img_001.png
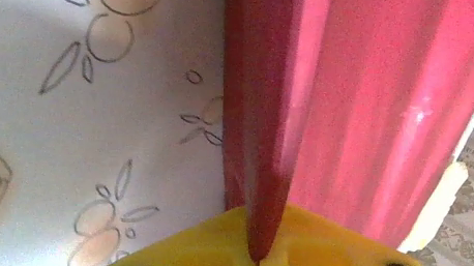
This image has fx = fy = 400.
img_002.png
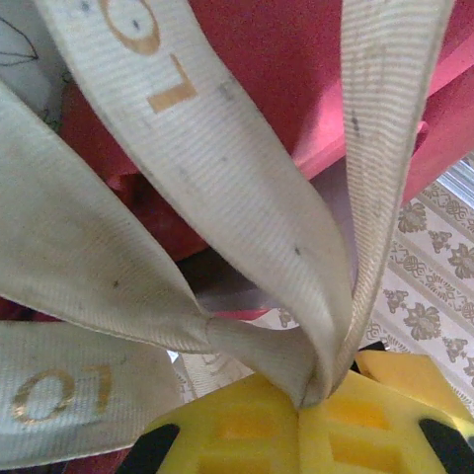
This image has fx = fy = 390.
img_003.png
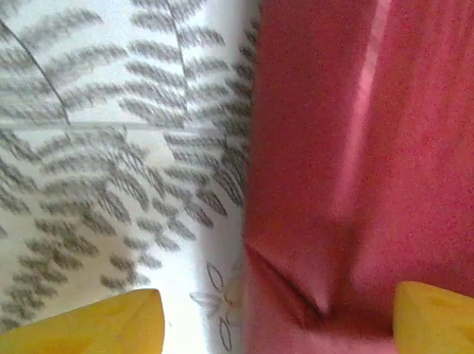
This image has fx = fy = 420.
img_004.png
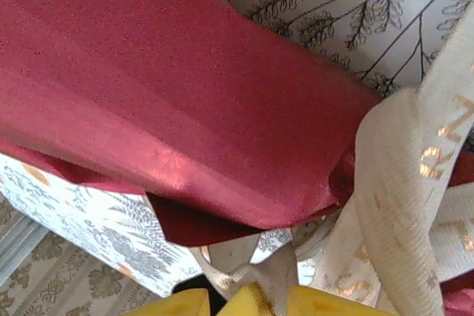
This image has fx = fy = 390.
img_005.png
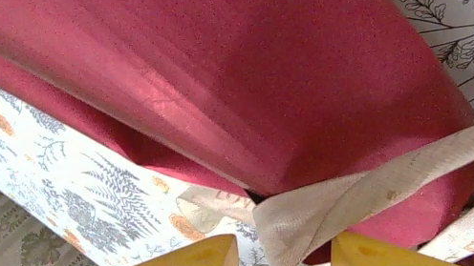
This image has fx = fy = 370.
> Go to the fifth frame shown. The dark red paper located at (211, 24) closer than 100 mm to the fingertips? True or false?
True
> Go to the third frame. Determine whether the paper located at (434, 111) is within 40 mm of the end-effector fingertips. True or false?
False
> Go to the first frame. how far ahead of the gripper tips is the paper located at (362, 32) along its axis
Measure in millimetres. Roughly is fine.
55 mm
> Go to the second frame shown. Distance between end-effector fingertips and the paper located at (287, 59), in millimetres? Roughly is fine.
71 mm
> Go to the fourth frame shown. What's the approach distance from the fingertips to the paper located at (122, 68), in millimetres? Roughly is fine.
23 mm
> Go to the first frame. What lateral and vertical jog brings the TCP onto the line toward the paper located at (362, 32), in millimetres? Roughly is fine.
Right by 34 mm / up by 27 mm
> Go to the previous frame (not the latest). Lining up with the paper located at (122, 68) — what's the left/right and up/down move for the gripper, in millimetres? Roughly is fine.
Left by 30 mm / up by 52 mm
